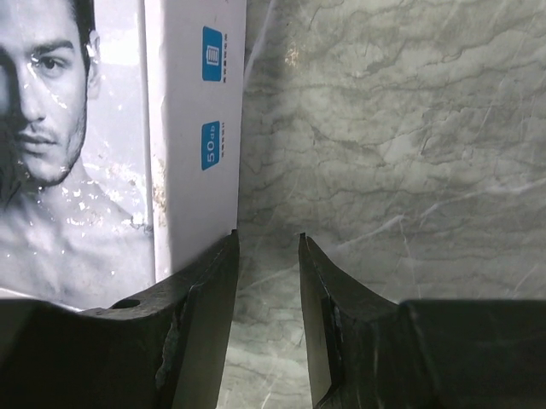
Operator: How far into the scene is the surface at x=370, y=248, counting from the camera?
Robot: approx. 15 cm
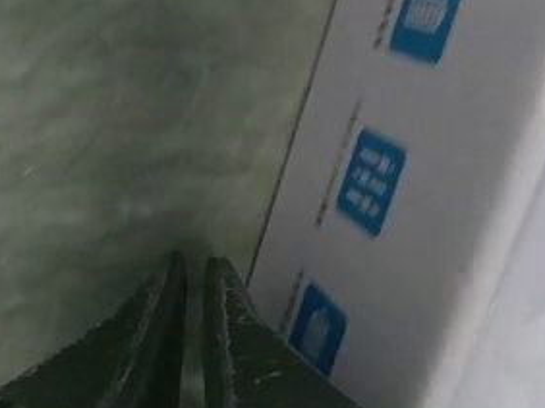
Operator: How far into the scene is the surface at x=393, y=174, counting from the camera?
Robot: approx. 12 cm
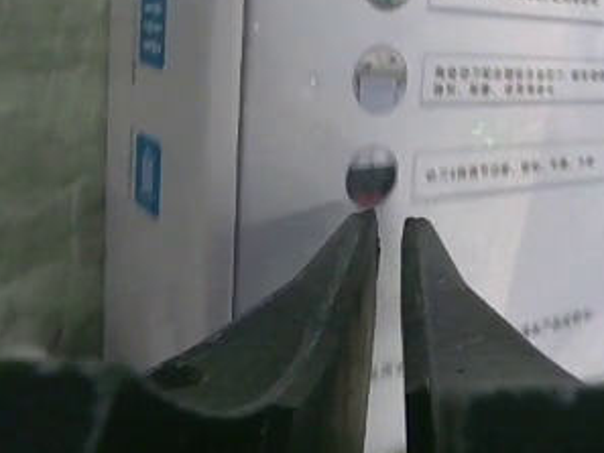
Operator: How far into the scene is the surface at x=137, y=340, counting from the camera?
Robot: approx. 19 cm
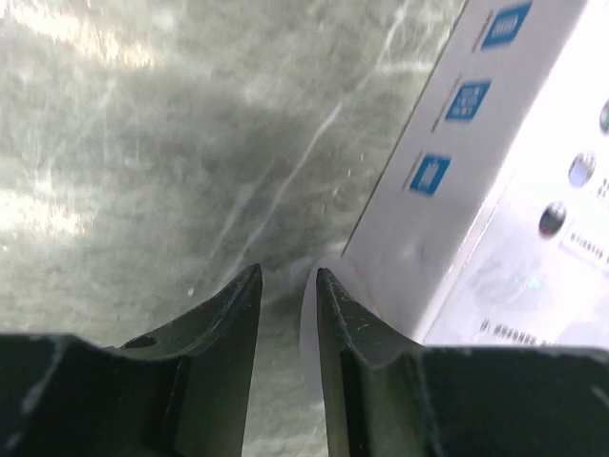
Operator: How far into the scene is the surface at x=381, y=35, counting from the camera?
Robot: approx. 15 cm
